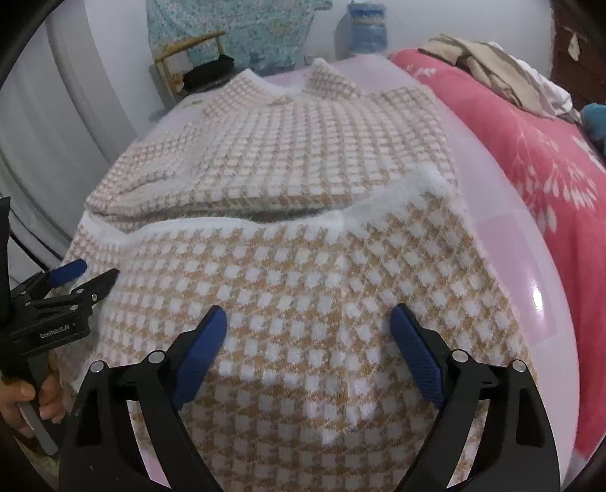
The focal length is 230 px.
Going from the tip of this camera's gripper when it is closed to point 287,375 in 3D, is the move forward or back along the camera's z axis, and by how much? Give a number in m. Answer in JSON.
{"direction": "back", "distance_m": 0.036}

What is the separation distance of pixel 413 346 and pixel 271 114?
0.237m

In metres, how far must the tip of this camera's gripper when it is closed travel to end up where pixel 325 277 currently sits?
0.029

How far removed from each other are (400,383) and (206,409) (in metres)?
0.094

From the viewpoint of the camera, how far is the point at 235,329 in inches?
4.17

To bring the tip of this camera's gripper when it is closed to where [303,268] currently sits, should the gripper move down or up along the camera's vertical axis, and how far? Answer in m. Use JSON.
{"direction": "up", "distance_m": 0.027}

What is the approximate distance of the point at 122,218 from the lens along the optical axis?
0.541 ft

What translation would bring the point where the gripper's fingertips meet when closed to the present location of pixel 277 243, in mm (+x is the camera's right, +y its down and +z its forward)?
(-18, -40, -7)

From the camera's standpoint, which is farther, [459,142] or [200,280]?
[459,142]

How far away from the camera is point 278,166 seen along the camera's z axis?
0.503 ft

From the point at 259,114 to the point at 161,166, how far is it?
4.66 inches

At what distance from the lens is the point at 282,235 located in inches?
4.87

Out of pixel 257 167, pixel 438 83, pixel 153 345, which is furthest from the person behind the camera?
pixel 438 83

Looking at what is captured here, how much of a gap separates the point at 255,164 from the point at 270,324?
113 mm

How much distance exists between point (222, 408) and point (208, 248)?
0.088 meters

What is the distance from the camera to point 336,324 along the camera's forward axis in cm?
10.2

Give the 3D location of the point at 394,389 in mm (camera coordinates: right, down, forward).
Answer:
(38, 63, 87)

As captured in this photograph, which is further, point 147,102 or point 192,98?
point 147,102

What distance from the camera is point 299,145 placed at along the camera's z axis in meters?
0.169

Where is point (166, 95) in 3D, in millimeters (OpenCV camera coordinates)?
(-1108, -1191, 1245)

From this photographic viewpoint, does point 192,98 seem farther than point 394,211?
Yes

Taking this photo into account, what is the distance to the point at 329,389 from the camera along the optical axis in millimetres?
88

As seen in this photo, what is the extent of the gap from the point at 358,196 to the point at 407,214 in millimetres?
30

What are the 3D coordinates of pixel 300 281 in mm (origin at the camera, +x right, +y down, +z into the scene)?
(-4, 16, 114)

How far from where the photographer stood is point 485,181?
0.148m

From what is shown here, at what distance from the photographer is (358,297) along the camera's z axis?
0.109m

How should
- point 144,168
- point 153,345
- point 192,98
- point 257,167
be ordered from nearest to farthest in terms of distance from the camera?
point 153,345, point 257,167, point 144,168, point 192,98
